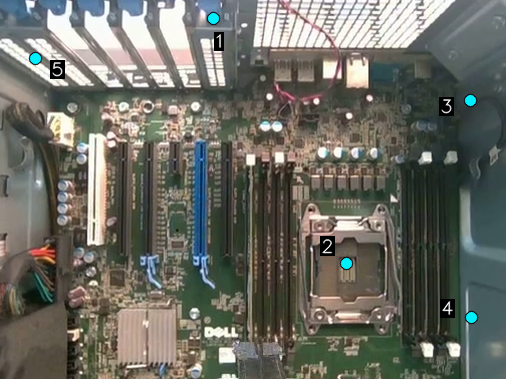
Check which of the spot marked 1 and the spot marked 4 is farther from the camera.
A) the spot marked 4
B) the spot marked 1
A
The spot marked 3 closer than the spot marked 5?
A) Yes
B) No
B
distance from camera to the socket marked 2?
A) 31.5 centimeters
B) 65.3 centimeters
A
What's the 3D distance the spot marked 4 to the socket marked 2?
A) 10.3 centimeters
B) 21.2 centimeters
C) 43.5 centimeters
A
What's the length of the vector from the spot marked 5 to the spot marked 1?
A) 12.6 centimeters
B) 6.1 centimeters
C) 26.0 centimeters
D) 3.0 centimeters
A
